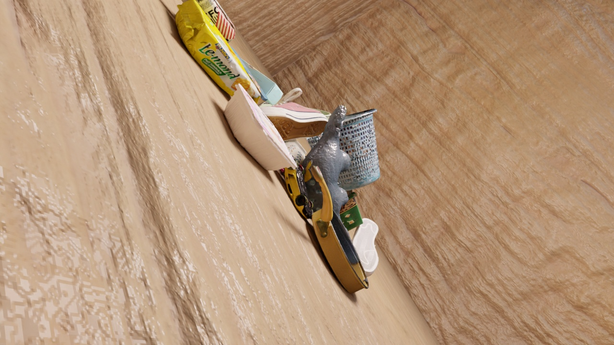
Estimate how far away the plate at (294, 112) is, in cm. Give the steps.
Edge pixels: (259, 106), (330, 114)
Actual size ≈ 20.9 cm
Apparent size = √((330 − 259)² + (114 − 106)²) = 71 px
Focal length ≈ 440 px
Depth = focal length × actual size ÷ apparent size = 440 × 20.9 ÷ 71 = 129.5 cm
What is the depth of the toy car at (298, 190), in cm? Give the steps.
Edge pixels: (290, 167), (307, 219)
Actual size ≈ 12.0 cm
Apparent size = √((307 − 290)² + (219 − 167)²) = 55 px
Depth = focal length × actual size ÷ apparent size = 440 × 12.0 ÷ 55 = 96.0 cm
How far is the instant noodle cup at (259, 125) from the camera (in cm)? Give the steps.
Edge pixels: (234, 93), (294, 168)
Actual size ≈ 18.9 cm
Apparent size = √((294 − 234)² + (168 − 93)²) = 96 px
Depth = focal length × actual size ÷ apparent size = 440 × 18.9 ÷ 96 = 86.6 cm
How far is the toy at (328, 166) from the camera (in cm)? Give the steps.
Edge pixels: (343, 105), (335, 215)
Actual size ≈ 26.9 cm
Apparent size = √((343 − 335)² + (215 − 105)²) = 110 px
Depth = focal length × actual size ÷ apparent size = 440 × 26.9 ÷ 110 = 107.6 cm
